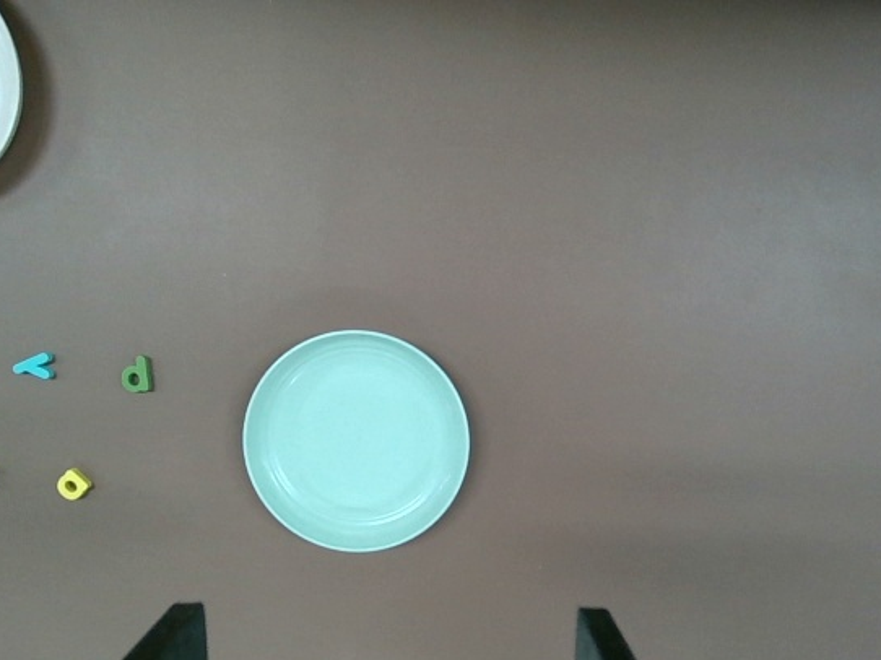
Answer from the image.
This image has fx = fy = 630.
What's the straight-line gap from fingertip to the green plate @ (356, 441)? Measure in mm. Reply in plain English.
From the end effector fingertips to the green plate it is 413 millimetres.
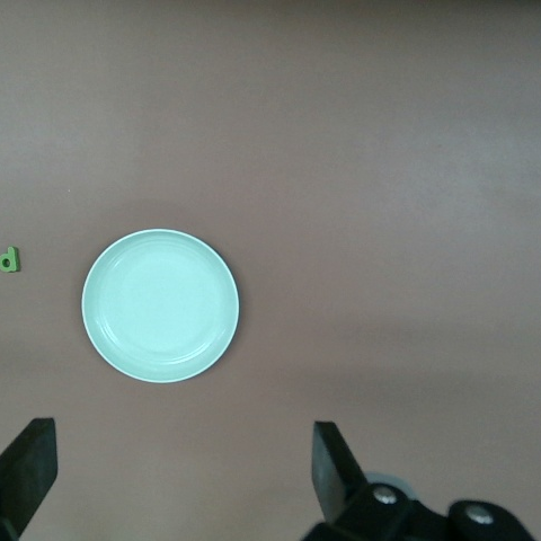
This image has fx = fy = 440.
What's the straight-line gap from fingertip to the green plate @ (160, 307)? Measure in mm. Reply in plain English.
From the end effector fingertips to the green plate it is 414 millimetres.
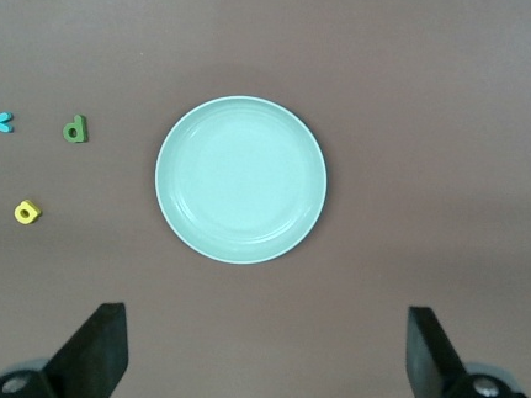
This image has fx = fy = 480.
What's the straight-line gap from fingertip to the green plate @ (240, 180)? Measure in mm. Reply in plain English.
From the end effector fingertips to the green plate it is 414 millimetres.
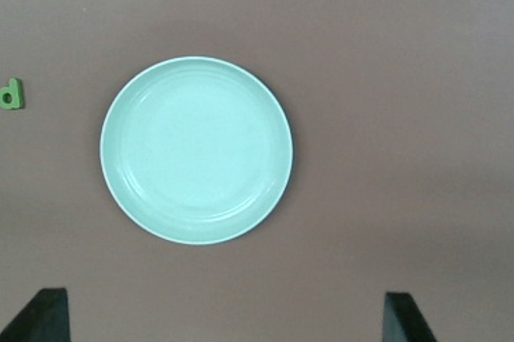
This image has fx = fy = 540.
What's the straight-line gap from fingertip to the green plate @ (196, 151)? Measure in mm. Reply in plain English.
From the end effector fingertips to the green plate it is 414 millimetres.
